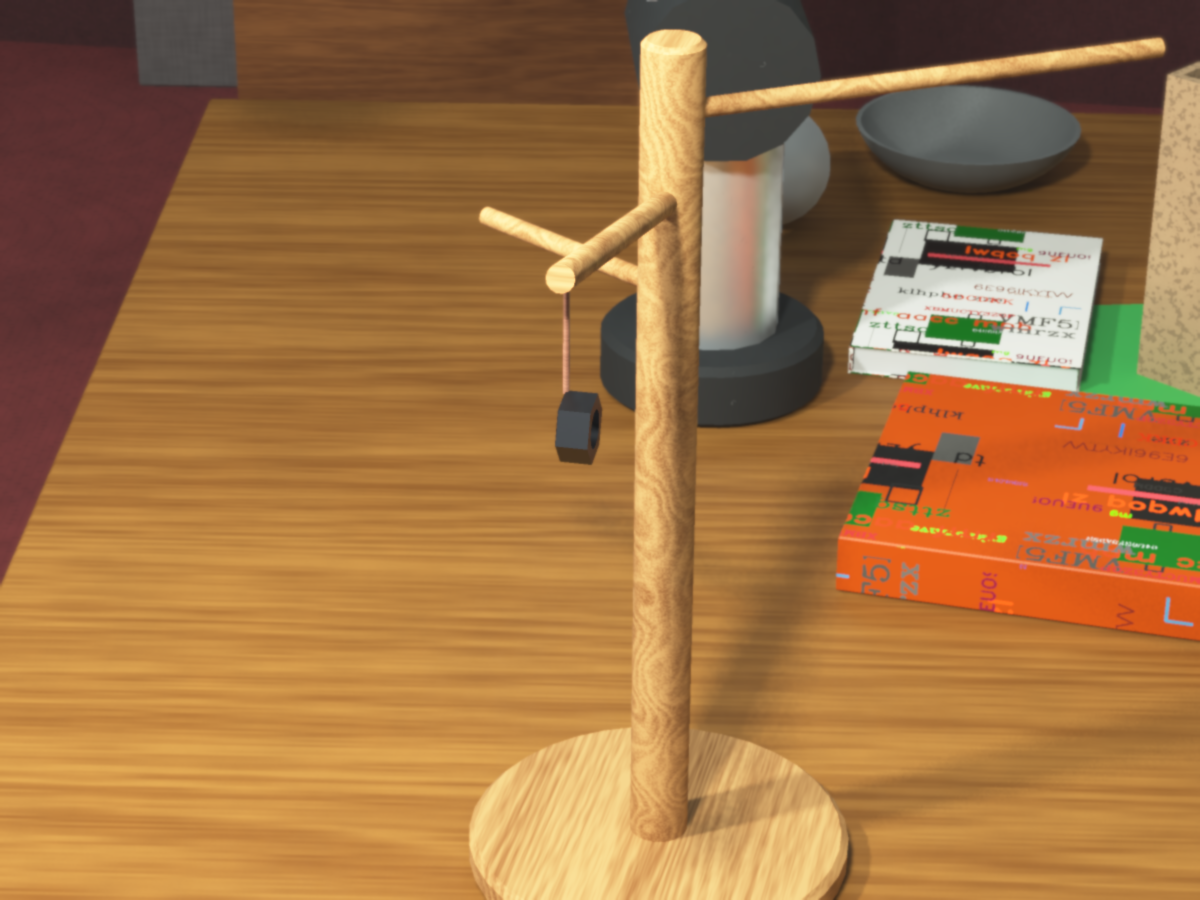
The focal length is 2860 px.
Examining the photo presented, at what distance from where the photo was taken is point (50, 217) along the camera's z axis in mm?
3540

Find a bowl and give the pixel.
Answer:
[967, 136]

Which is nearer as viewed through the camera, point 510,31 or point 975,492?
point 975,492

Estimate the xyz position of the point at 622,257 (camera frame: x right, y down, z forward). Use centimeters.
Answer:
(1.3, -11.3, 168.1)

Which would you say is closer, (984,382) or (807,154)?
(984,382)

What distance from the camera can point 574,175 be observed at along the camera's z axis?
179.6 cm

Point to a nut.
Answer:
[578, 427]

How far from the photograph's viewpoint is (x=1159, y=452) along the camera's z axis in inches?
55.01

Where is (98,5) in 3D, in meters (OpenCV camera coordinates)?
(-0.716, -0.635, 4.080)

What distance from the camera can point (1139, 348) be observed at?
5.039 ft

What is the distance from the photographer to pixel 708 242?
1.458m

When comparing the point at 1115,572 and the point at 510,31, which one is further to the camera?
the point at 510,31

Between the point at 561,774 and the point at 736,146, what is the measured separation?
15.21 inches

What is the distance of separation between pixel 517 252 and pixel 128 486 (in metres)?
0.351

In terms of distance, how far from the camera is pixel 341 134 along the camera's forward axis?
6.093 feet

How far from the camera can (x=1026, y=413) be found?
56.48 inches

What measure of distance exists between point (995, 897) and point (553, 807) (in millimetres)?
179

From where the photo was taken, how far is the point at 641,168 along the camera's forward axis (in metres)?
1.006

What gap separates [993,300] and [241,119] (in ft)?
1.829
